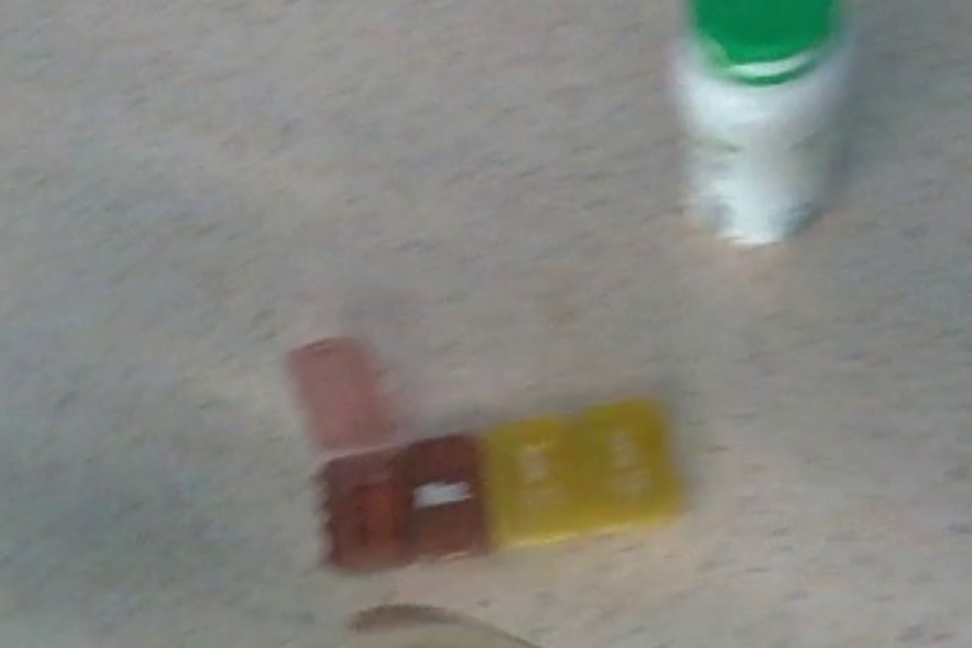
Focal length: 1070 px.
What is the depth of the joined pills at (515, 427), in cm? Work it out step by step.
Physical size ≈ 11.2 cm
Endpoints: (329, 459), (662, 403)
Size in the image = sqrt((662 - 329)^2 + (459 - 403)^2) = 338 px
Depth = focal length * physical size / size in the image = 1070 * 11.2 / 338 = 35.5 cm
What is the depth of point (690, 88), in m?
0.309
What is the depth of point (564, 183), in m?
0.400
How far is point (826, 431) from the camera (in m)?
0.346
